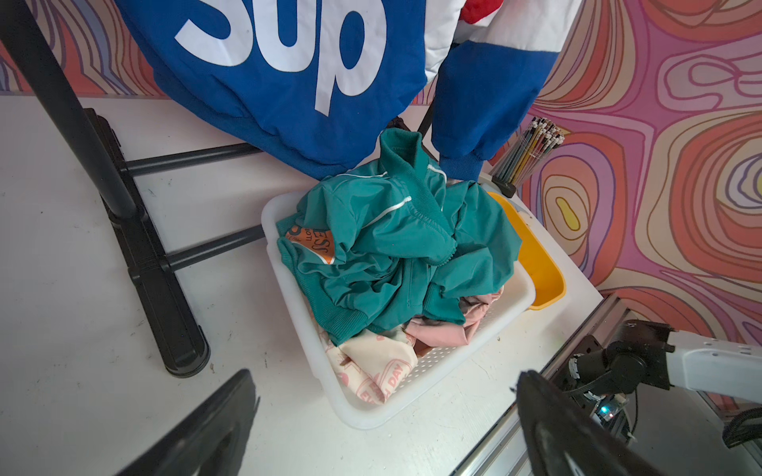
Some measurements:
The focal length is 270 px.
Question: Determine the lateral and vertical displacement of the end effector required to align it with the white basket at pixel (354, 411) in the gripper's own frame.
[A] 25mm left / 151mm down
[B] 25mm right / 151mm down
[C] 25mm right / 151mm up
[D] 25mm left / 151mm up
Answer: A

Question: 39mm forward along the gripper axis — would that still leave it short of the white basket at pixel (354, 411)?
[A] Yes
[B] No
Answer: A

